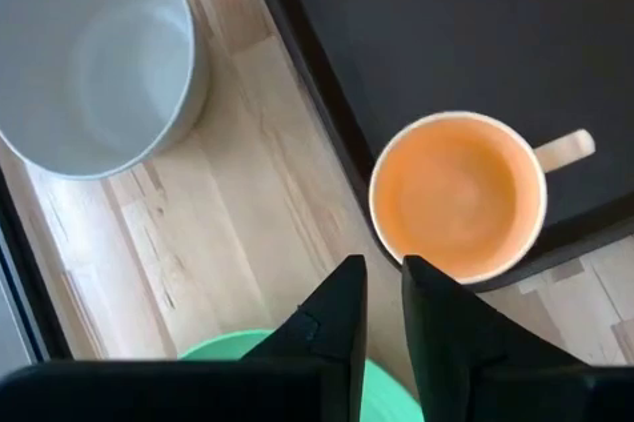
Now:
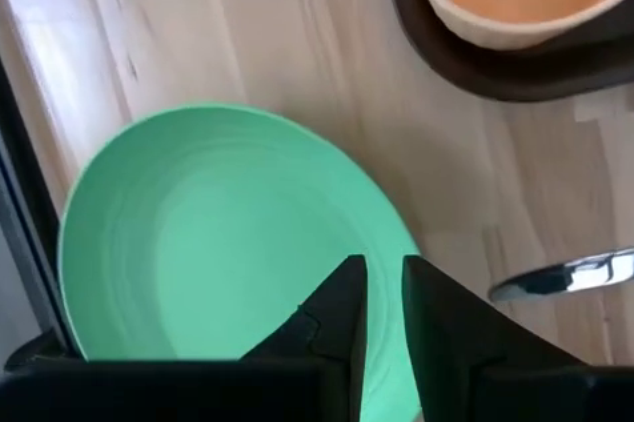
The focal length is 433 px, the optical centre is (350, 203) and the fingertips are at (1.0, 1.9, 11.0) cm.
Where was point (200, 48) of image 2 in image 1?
[226, 280]
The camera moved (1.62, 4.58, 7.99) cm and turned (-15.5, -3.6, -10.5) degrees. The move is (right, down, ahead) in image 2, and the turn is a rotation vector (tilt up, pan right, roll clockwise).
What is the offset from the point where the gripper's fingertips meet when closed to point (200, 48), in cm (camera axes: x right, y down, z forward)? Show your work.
Match in image 1: (226, 280)
Lens distortion: small
Corrected for the turn = (226, 280) rotated by (15.5, 3.6, 10.5) degrees = (254, 141)
Shift in y = 141 - 48 = 93 px
Pixels from centre = 141 - 203 = -62 px
Depth = (focal length * move down - pixels from centre * move ahead) / shift = (433 * 4.58 - (-62) * 7.99) / 93 = (1983.14 - (-495.38)) / 93 = 2478.52 / 93 = 26.7 cm
Right of the camera = (x - centre x) * depth / focal length = (200 - 350) * 26.7 / 433 = -9.2 cm
Down from the camera = (y - centre y) * depth / focal length = (48 - 203) * 26.7 / 433 = -9.6 cm
From the fingertips = (right, down, depth) - fingertips = (-9.2, -9.6, 26.7) - (1.0, 1.9, 11.0) = (-10.2, -11.5, 15.7) cm
If I closed now, would that point be between the fingertips? no
